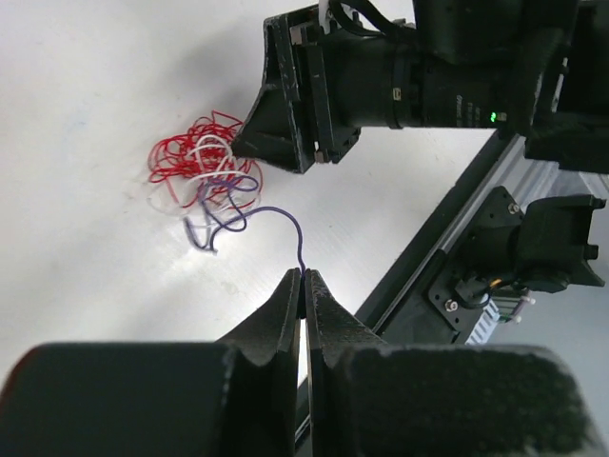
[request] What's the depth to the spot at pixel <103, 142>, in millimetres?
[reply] 307 millimetres
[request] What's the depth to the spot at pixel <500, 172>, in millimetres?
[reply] 504 millimetres
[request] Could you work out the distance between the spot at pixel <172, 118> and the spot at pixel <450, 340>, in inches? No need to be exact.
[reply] 15 inches
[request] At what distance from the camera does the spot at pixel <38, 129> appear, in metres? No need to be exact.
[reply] 0.29 metres
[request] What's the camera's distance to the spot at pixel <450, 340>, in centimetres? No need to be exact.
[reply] 44 centimetres
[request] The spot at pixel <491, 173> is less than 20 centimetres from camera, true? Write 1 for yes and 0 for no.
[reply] 0
